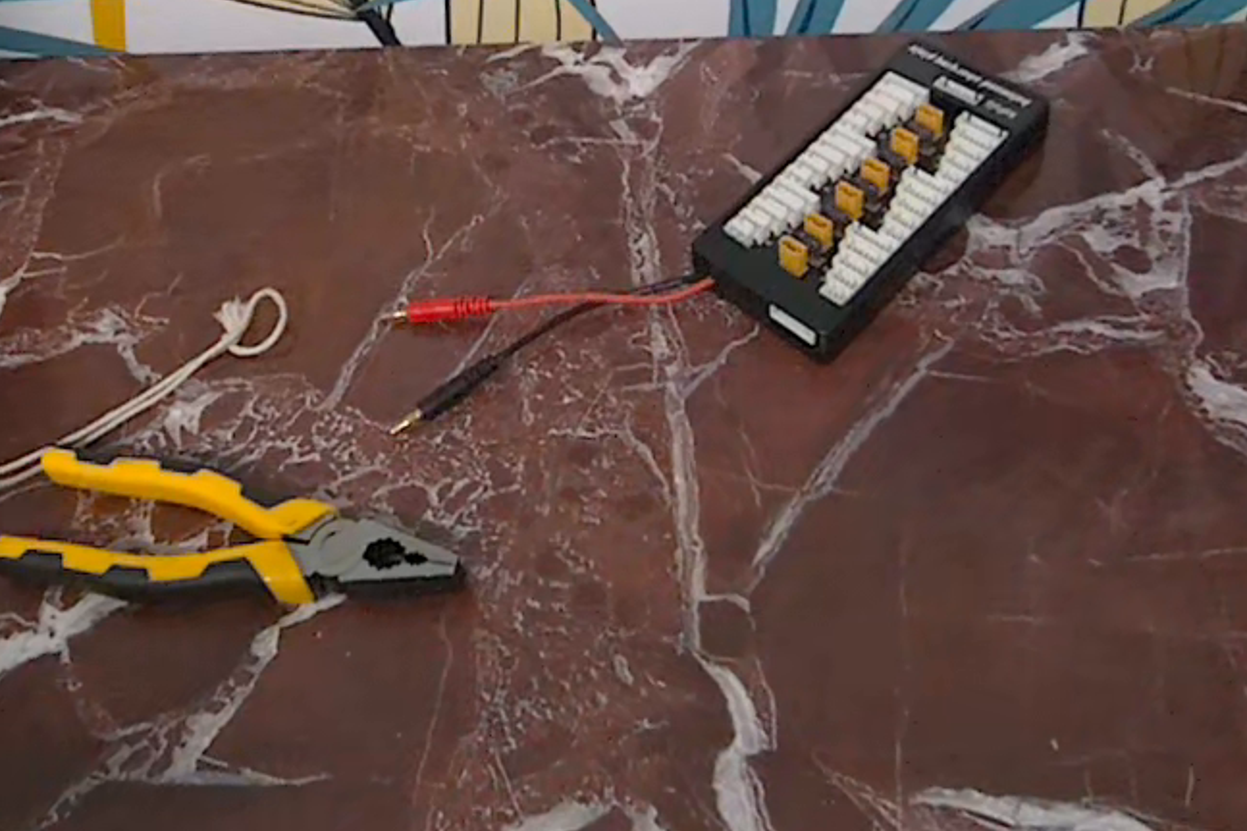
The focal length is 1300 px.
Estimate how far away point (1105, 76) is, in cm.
55.3
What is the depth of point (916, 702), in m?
0.401
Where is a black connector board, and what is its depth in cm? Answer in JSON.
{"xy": [877, 189], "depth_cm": 50.9}
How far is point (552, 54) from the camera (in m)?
0.620
